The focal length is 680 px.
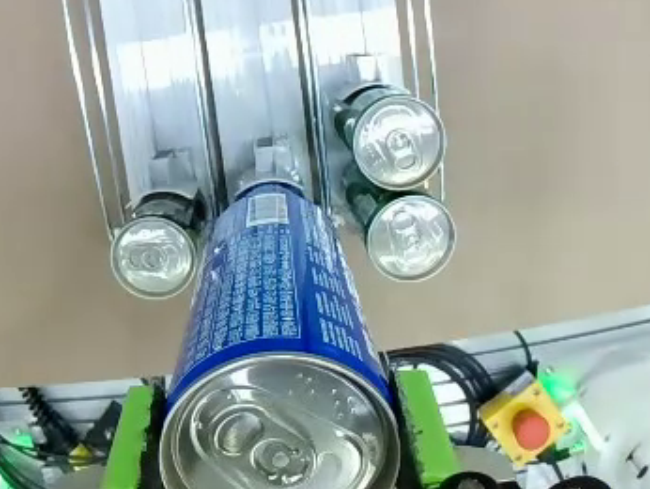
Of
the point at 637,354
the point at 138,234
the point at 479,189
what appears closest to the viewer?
the point at 138,234

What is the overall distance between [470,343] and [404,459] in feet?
2.063

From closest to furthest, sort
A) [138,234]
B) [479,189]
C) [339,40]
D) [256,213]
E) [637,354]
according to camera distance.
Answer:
[256,213] < [138,234] < [339,40] < [479,189] < [637,354]

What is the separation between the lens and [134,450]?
0.415ft

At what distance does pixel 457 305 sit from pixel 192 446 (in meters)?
0.450

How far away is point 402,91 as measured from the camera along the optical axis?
0.389 metres

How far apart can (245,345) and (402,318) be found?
0.432m

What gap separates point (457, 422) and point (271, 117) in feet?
1.491

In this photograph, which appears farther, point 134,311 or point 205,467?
point 134,311

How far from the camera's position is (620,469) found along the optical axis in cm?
65.7

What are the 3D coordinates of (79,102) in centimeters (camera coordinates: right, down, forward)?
(-18.1, -10.7, 47.8)

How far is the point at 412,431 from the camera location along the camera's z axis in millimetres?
133

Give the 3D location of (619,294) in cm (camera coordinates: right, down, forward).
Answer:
(26.7, 4.5, 57.8)

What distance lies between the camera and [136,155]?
0.490 meters

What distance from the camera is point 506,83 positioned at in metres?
0.510

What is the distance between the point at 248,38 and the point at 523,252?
0.921 ft

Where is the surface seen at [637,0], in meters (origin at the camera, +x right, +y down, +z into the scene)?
(0.264, -0.196, 0.500)

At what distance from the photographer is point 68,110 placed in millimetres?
480

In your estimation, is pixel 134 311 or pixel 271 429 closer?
pixel 271 429

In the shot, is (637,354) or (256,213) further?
(637,354)

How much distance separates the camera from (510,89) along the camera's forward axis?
51.2cm

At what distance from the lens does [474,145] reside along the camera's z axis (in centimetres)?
52.2

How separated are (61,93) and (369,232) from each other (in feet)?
0.861
